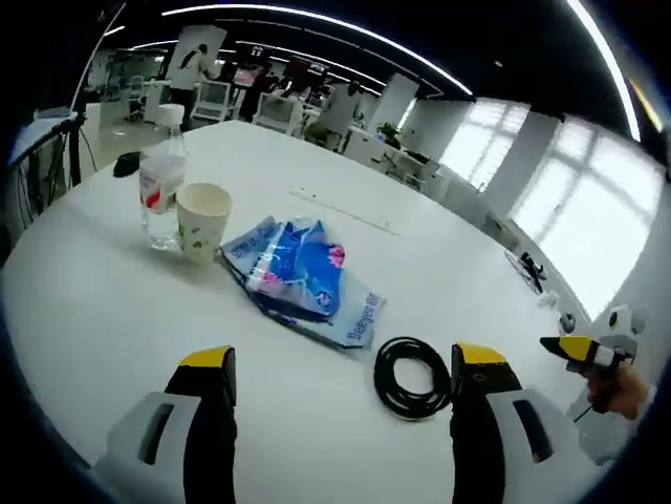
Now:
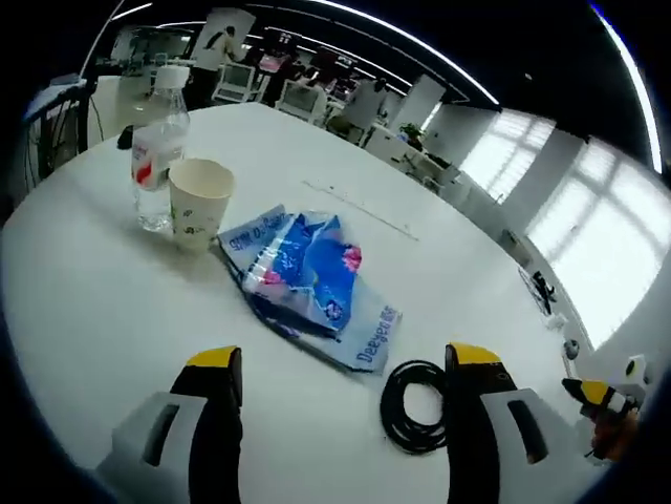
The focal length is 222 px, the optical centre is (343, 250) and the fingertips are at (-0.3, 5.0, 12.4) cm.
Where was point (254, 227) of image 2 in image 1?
[250, 237]
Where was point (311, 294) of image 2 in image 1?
[304, 285]
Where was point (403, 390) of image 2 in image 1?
[392, 363]
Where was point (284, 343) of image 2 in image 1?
[284, 330]
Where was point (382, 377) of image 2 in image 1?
[370, 351]
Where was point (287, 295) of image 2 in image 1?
[284, 289]
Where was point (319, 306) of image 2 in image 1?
[311, 295]
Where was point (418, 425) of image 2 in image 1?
[412, 394]
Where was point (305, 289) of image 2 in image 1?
[299, 282]
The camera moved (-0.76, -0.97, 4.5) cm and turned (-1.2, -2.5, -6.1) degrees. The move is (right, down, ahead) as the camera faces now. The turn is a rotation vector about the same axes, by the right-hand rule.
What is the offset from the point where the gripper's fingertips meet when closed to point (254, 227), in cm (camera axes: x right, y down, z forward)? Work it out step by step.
Match in image 1: (250, 237)
Lens distortion: small
Corrected for the turn = (250, 237) rotated by (1.2, 2.5, 6.1) degrees = (263, 223)
Disparity in x = 263 − 254 = 9 px, too small to triangulate
Depth ≈ 23.8 cm
Right of the camera ≈ -10.1 cm
Down from the camera ≈ -2.6 cm
From the fingertips = (right, down, depth) − fingertips = (-10.1, -2.6, 23.8) − (-0.3, 5.0, 12.4) = (-9.8, -7.6, 11.4) cm
If I closed now, would that point be between the fingertips? no
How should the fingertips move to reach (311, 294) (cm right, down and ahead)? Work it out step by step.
Match in image 1: (304, 285)
Lens distortion: small
Corrected for the turn = (304, 285) rotated by (1.2, 2.5, 6.1) degrees = (311, 276)
Disparity in y = 276 − 294 = -18 px
Pixels from centre = 276 − 250 = 26 px
Depth = (focal length × move down − pixels from centre × move ahead) ÷ disparity = (222 × (-0.97) − 26 × 4.5) ÷ (-18) = (-215.34 − 117) ÷ (-18) = -332.34 ÷ (-18) = 18.5 cm
Right of the camera = (x − centre x) × depth ÷ focal length = (311 − 343) × 18.5 ÷ 222 = -2.7 cm
Down from the camera = (y − centre y) × depth ÷ focal length = (294 − 250) × 18.5 ÷ 222 = 3.7 cm
From the fingertips = (right, down, depth) − fingertips = (-2.7, 3.7, 18.5) − (-0.3, 5.0, 12.4) = (-2.4, -1.3, 6.1) cm
If I closed now, would that point be between the fingertips? no
